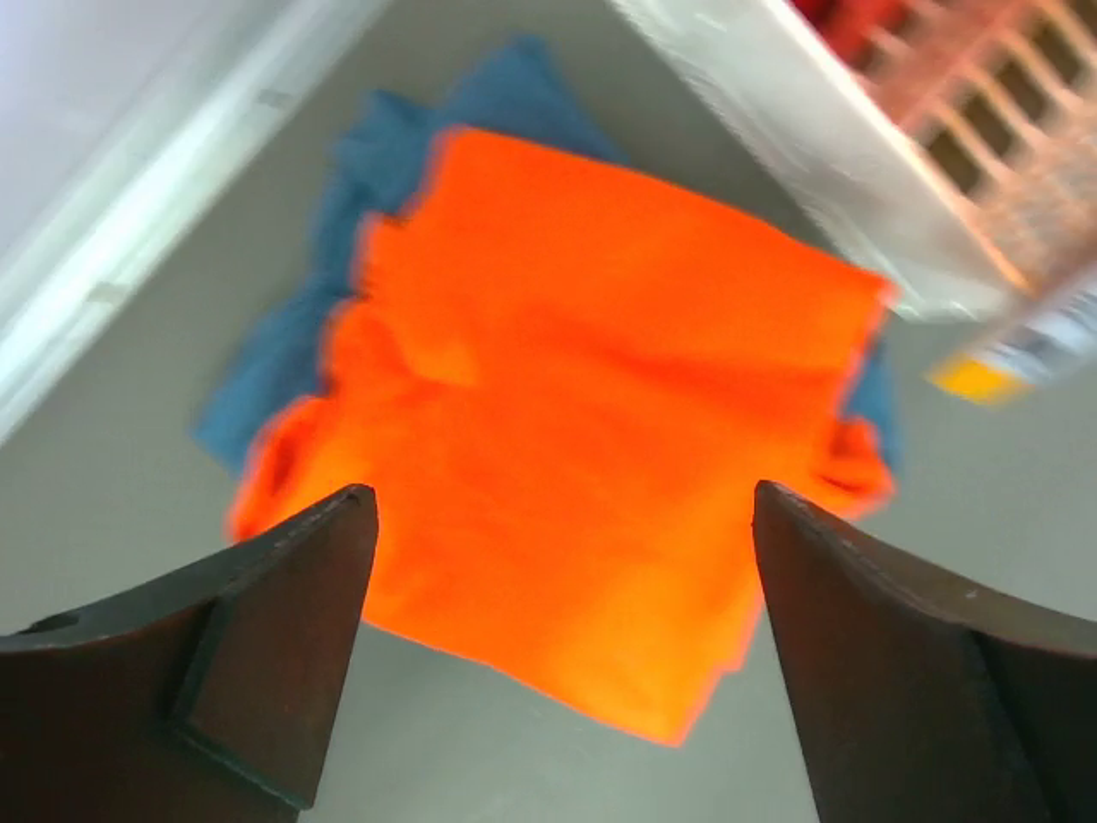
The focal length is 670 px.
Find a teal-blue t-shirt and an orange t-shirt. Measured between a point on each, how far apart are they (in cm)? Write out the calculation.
Teal-blue t-shirt: pixel (403, 155), depth ≈ 27.1 cm
Orange t-shirt: pixel (583, 431), depth ≈ 25.1 cm
Difference across the image ≈ 13.3 cm
Depth difference = 27.1 - 25.1 = 2.0 cm
Distance = sqrt(difference across the image^2 + depth difference^2) = sqrt(13.3^2 + 2.0^2) = 13.4 cm
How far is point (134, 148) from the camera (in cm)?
29.6
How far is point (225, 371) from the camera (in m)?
0.302
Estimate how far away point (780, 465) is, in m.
0.248
